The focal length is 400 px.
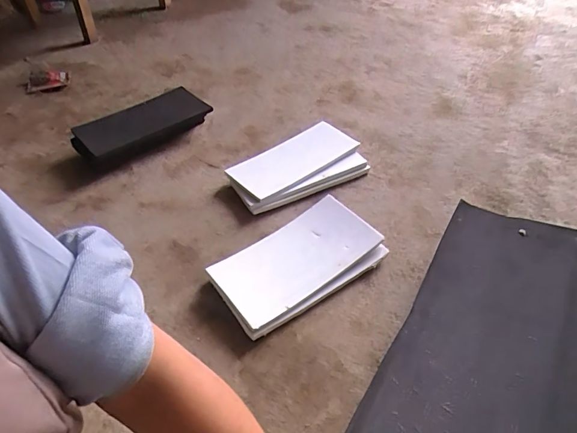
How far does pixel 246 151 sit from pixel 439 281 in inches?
20.22

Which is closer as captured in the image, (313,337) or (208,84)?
(313,337)

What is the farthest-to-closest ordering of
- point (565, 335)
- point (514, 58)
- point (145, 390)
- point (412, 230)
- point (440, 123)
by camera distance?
point (514, 58) → point (440, 123) → point (412, 230) → point (565, 335) → point (145, 390)

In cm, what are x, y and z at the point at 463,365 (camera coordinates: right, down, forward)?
(22.6, 19.2, 51.9)

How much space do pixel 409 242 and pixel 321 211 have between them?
6.76 inches

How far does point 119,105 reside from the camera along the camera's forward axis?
1.083 m

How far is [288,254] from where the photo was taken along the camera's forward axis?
2.258 feet

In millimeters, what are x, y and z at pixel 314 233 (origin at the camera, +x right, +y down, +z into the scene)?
(46, 30, 729)

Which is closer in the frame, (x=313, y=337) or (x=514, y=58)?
(x=313, y=337)

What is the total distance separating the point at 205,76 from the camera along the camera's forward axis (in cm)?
118.4

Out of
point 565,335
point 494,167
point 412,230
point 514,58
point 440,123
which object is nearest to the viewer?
point 565,335

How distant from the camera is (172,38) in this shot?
1.362 metres

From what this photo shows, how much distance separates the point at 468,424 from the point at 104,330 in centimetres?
43.4

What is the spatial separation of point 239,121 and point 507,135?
0.659m

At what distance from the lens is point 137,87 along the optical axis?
3.759 feet

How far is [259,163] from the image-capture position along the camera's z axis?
0.857 metres

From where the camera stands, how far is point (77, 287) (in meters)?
0.217

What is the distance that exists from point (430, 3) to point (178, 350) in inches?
74.16

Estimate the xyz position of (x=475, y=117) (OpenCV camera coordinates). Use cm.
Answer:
(47.6, -25.2, 102.8)

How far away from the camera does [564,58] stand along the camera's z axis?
1.302 meters

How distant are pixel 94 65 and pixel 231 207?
79.4cm

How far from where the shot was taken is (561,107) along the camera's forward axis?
1.079m
